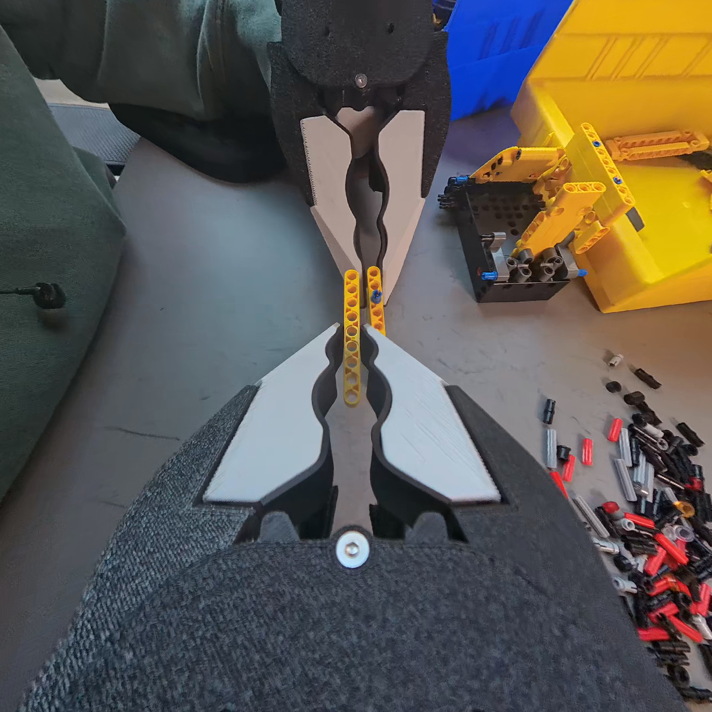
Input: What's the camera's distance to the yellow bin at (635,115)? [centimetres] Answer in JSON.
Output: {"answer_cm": 28.3}
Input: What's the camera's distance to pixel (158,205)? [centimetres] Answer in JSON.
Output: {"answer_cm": 23.5}
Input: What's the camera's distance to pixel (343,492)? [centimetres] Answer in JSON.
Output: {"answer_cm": 17.1}
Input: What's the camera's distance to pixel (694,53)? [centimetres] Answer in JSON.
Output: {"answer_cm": 24.5}
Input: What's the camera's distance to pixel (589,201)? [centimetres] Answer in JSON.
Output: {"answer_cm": 16.3}
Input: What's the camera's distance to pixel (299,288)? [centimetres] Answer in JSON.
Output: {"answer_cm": 21.7}
